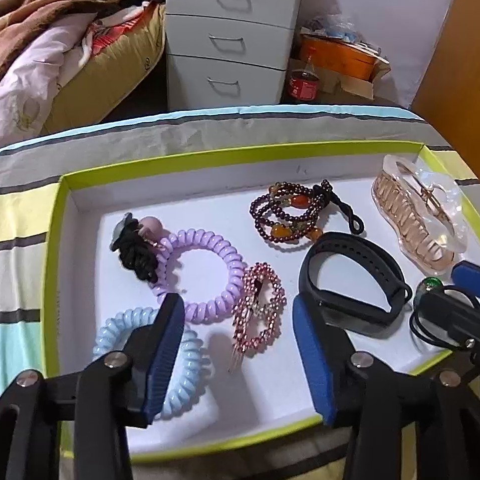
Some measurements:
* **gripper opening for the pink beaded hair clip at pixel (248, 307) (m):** 0.024
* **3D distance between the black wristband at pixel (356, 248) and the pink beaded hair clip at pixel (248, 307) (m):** 0.073
